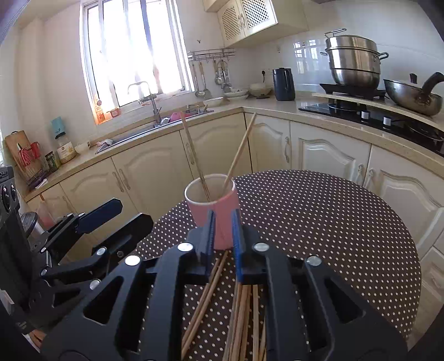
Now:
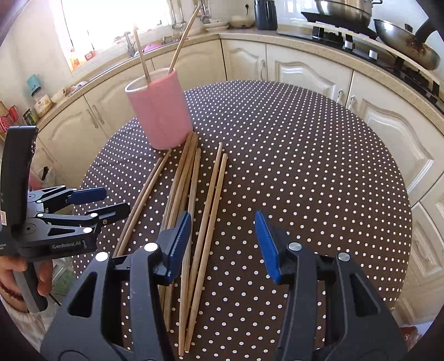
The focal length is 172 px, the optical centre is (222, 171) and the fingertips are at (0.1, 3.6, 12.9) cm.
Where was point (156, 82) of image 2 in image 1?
[220, 200]
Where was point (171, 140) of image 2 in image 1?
[227, 244]
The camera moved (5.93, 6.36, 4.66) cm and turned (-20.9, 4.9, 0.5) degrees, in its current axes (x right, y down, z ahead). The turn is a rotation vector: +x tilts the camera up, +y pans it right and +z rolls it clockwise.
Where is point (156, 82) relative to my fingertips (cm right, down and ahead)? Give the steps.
Match in image 1: (220, 200)
Lens distortion: too large to triangulate
Estimated depth: about 18.3 cm
Right of the camera: about -8.2 cm
Down from the camera: about -11.1 cm
Offset = (right, down, depth) - fingertips = (-8.2, -11.1, 18.3) - (0.1, 3.6, 12.9) = (-8.3, -14.7, 5.4) cm
Between the fingers? no
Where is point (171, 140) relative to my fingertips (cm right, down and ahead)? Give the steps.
Match in image 1: (227, 244)
Lens distortion: small
Corrected for the turn = (227, 244) rotated by (20.9, -4.9, -0.5) degrees = (213, 177)
Shift in x = 213 - 171 = 42 px
Pixels from centre = 213 - 222 = -9 px
Depth = (focal length * move right - pixels from centre * move ahead) / shift = (172 * 5.93 - (-9) * 4.66) / 42 = (1019.96 - (-41.94)) / 42 = 1061.9 / 42 = 25.3 cm
Right of the camera: about -7.9 cm
Down from the camera: about -4.7 cm
Offset = (right, down, depth) - fingertips = (-7.9, -4.7, 25.3) - (0.1, 3.6, 12.9) = (-8.0, -8.3, 12.4) cm
Between the fingers? no
